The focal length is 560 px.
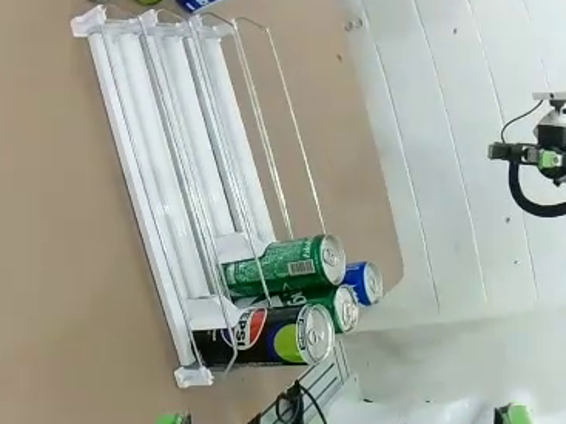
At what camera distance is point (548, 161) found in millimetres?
734

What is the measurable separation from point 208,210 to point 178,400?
20.7 cm

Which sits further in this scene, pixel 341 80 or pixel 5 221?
pixel 341 80

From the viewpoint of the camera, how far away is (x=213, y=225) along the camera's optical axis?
0.61m

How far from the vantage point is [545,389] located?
69.64 inches

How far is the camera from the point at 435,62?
5.709 feet

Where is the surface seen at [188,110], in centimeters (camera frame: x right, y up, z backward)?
(-10.4, 11.4, -61.2)

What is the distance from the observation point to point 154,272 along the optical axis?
0.53 meters

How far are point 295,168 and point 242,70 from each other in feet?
0.54

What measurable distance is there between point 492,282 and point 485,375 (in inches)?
14.13

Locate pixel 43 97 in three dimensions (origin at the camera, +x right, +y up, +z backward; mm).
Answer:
(-208, 103, -454)

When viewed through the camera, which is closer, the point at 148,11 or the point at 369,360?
the point at 148,11

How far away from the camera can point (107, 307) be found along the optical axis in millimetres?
476

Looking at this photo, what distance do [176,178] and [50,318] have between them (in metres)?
0.21

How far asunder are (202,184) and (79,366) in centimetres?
24.8

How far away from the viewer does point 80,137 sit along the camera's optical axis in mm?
484

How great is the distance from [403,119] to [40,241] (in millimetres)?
1577

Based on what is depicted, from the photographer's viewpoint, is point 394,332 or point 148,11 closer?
point 148,11

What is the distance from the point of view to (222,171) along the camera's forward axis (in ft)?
2.12

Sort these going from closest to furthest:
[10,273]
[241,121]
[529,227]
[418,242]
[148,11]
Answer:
[10,273] → [148,11] → [241,121] → [529,227] → [418,242]

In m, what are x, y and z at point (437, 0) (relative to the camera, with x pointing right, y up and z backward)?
(0.501, 0.688, -1.687)

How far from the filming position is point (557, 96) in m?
0.79

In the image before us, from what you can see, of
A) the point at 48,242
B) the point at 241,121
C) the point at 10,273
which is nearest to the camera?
the point at 10,273
